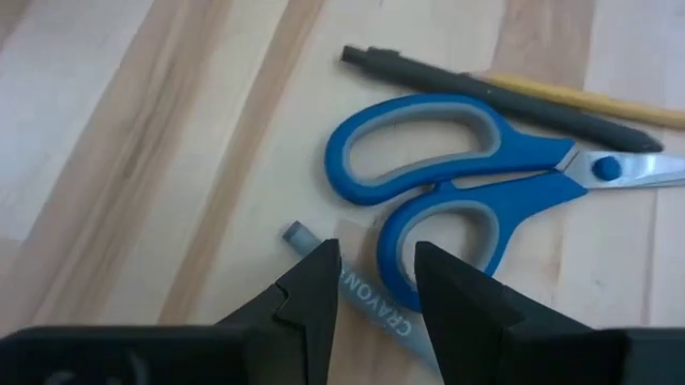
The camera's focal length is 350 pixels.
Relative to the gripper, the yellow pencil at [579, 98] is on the right.
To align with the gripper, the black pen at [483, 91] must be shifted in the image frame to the left.
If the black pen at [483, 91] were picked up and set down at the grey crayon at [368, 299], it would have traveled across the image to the left.
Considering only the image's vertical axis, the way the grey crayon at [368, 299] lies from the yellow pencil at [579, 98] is down.
